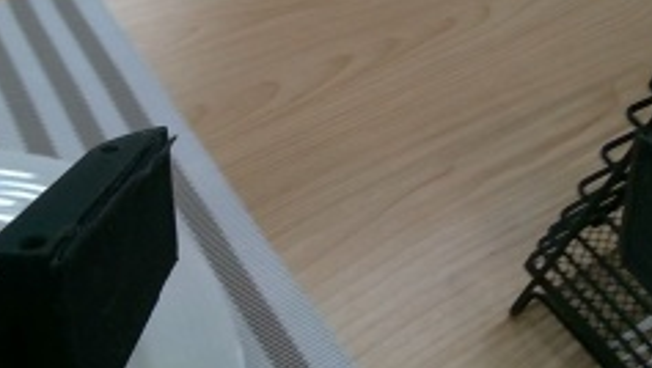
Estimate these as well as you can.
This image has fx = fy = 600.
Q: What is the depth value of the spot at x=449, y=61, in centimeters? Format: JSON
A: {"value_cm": 35.4}
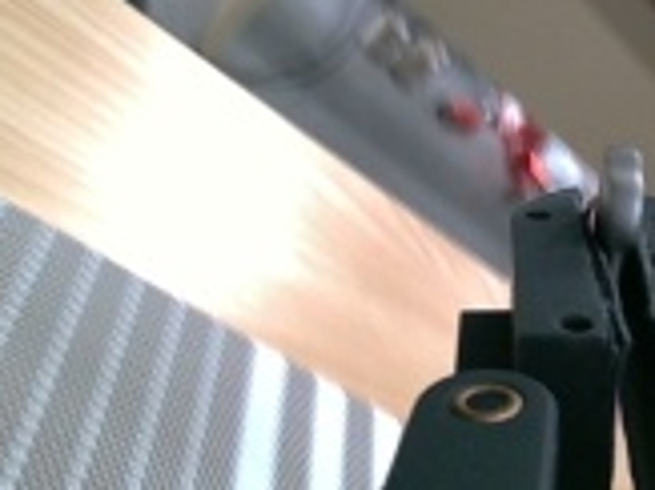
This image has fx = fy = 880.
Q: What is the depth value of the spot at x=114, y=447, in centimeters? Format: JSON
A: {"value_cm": 21.6}
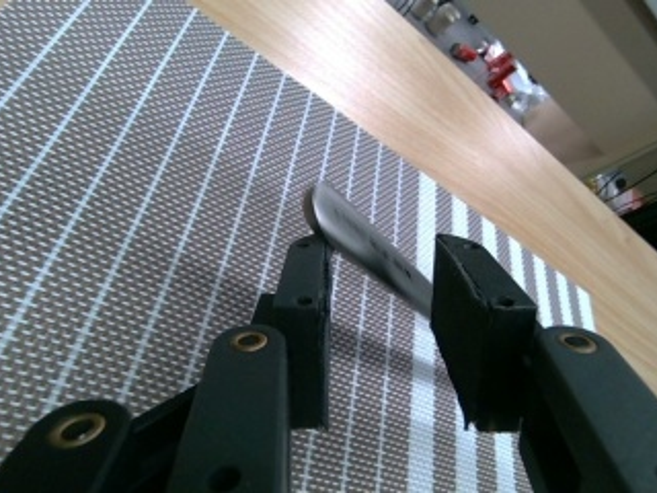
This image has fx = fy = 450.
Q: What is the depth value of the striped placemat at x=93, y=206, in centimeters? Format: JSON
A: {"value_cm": 11.6}
